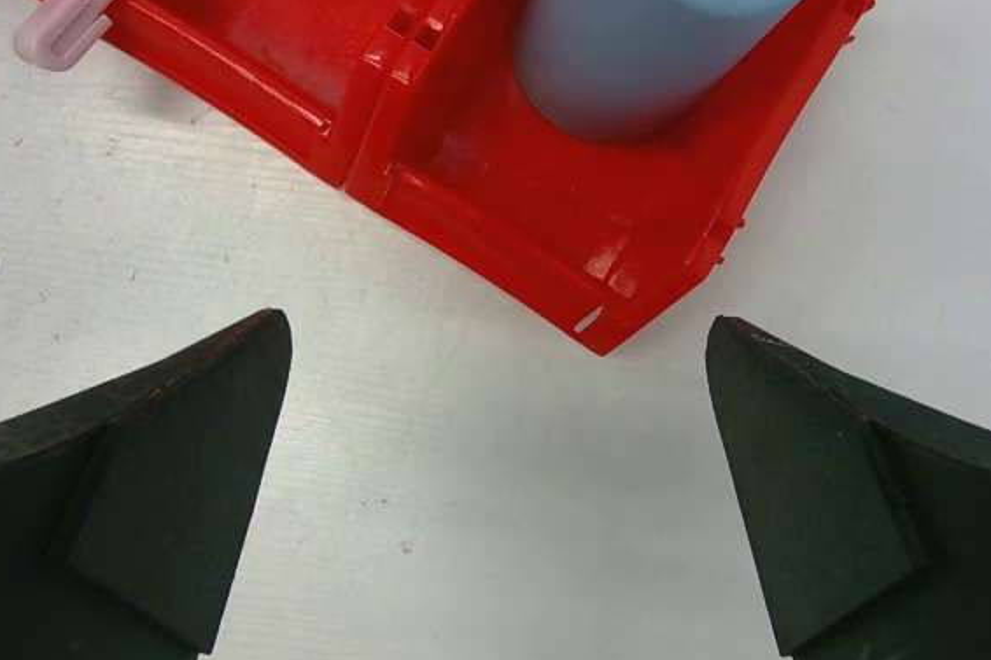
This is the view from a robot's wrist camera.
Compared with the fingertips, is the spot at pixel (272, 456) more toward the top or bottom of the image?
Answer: bottom
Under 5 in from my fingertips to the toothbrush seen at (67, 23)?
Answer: no
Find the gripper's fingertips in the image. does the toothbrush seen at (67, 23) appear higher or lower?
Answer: higher
